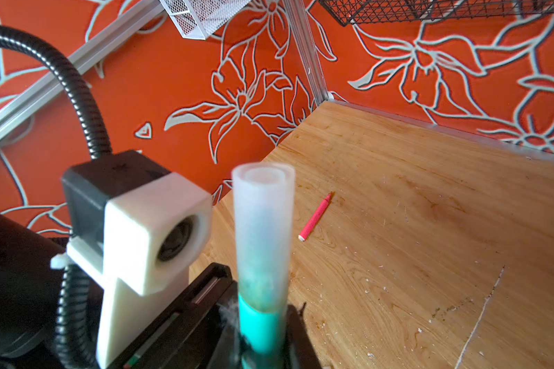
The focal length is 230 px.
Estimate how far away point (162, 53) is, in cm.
51.0
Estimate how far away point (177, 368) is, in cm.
10.1
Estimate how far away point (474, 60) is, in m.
0.394
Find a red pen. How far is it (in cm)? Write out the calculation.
Position in the image: (321, 209)
Opposite edges: (300, 240), (332, 193)
Size in pixels = √((332 - 300)² + (240 - 193)²) = 57 px
True size ≈ 12.3 cm
Depth = focal length · true size / size in pixels = 230 · 12.3 / 57 = 49.6 cm
